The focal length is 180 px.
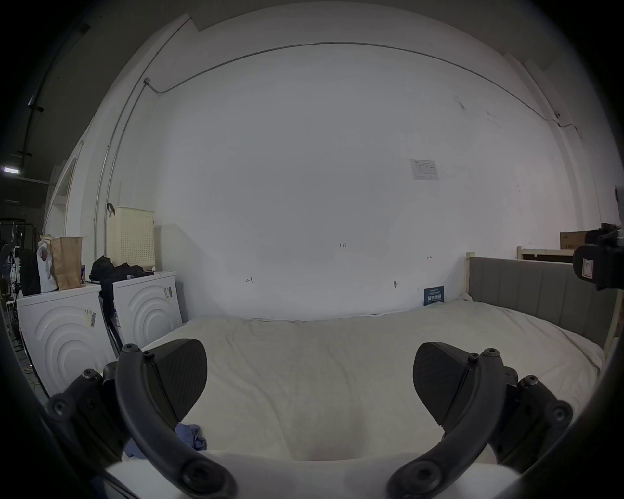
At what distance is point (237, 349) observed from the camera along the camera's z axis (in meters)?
0.722

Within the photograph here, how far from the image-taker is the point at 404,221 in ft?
3.708

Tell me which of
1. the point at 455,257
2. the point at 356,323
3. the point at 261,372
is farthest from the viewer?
the point at 455,257

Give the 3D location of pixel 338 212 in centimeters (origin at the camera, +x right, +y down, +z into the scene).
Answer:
(16.8, -24.1, 116.2)

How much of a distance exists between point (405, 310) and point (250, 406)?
1.101 m

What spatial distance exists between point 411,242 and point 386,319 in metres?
0.537

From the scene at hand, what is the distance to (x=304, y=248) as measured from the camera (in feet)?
3.867

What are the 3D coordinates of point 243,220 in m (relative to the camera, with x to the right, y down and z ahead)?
(-0.470, -0.210, 1.207)

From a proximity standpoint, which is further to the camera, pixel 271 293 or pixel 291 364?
pixel 271 293

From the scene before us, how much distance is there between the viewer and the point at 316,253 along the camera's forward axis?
117.3 centimetres

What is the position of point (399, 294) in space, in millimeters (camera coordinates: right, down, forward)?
(585, 295, 1133)

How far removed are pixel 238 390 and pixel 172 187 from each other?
5.343ft

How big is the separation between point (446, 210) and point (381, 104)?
987mm

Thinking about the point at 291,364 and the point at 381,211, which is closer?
the point at 291,364

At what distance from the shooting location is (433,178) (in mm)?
1106

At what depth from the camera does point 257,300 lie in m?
1.202

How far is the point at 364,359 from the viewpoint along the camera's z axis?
0.616m

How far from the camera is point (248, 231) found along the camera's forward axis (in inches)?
47.47

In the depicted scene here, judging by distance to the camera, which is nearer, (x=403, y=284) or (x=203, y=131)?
(x=403, y=284)

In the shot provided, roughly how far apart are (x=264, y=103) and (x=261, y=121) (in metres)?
0.201

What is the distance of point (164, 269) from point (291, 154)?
1.414 meters

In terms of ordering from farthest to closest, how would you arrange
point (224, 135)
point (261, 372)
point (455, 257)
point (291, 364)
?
point (224, 135), point (455, 257), point (291, 364), point (261, 372)

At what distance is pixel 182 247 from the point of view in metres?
1.255
